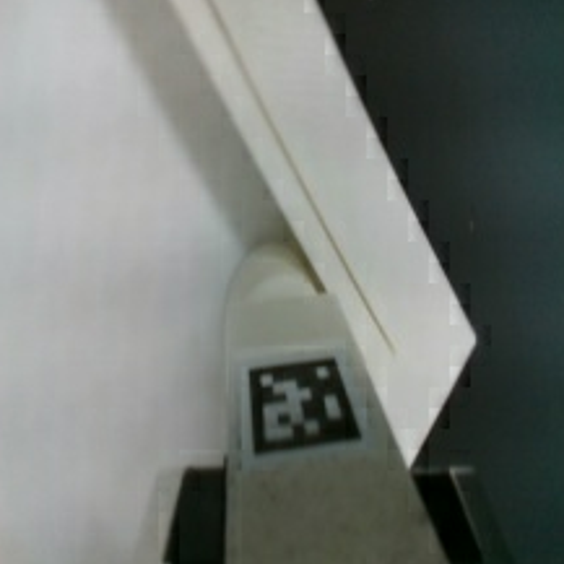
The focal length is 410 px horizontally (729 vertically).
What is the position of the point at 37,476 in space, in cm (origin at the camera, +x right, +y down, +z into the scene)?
(-8.5, 3.8, 14.4)

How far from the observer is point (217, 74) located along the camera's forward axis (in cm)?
10.9

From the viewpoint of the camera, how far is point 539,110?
155 mm

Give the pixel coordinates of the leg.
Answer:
(300, 344)

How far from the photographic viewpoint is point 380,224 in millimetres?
121

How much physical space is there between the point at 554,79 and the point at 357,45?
79 millimetres

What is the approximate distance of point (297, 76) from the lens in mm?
112

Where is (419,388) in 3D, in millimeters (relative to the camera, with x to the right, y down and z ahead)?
(44, 19, 131)

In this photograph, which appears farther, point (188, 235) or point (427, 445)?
point (427, 445)

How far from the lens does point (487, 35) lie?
0.148 meters

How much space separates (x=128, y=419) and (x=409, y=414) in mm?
96

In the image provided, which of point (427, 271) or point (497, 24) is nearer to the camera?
point (427, 271)

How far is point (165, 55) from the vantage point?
0.432ft

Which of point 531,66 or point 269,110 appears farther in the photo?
point 531,66

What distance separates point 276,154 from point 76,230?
69 mm

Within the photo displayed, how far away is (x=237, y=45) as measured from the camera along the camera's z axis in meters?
0.108

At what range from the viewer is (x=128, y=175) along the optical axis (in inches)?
5.32

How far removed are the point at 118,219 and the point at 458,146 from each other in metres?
0.122
